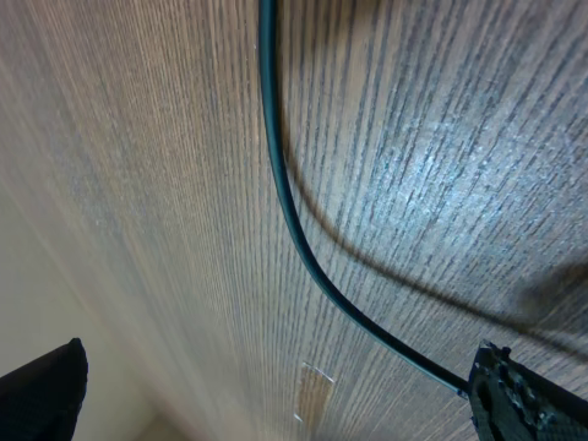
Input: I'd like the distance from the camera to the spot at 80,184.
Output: 243 mm.
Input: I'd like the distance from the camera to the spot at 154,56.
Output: 122 mm.
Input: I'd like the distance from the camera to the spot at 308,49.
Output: 88 mm.
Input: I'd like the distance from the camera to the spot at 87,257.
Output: 356 mm.
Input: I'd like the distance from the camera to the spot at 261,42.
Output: 92 mm.
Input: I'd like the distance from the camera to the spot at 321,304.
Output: 151 mm.
